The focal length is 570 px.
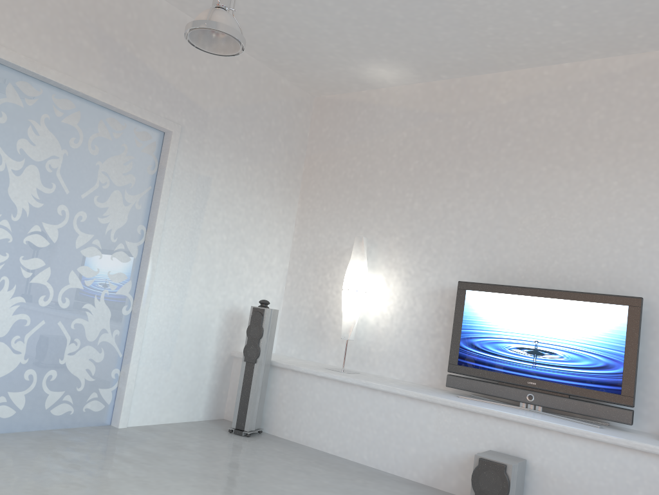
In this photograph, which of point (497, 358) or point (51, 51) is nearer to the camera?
point (51, 51)

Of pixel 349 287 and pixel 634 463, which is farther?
pixel 349 287

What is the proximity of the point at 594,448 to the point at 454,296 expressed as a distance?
1.72 metres

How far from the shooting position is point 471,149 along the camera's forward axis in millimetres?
5167

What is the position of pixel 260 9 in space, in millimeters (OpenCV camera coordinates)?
(-565, -1941, 4658)

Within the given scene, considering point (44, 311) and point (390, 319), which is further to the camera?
point (390, 319)

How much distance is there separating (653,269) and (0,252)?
4604 millimetres

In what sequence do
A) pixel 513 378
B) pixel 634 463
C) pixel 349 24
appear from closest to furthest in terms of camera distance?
pixel 634 463 → pixel 513 378 → pixel 349 24

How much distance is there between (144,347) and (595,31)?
4318mm

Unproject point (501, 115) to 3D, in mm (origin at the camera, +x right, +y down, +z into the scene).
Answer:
(1525, -1172, 5057)

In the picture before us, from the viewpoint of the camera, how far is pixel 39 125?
405 centimetres

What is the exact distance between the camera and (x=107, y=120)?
4.48 m

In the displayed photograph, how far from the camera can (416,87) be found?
563cm

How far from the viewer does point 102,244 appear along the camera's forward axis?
4494 millimetres

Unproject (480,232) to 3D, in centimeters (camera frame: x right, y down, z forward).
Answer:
(132, -13, 498)

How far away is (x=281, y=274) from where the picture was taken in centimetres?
609

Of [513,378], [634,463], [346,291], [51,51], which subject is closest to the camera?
[634,463]

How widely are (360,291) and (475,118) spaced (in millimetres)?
1889

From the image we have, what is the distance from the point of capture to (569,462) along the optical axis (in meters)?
3.71

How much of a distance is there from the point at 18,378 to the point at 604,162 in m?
4.65

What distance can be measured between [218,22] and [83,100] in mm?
1520

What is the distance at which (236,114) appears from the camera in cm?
545

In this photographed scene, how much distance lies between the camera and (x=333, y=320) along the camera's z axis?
571cm
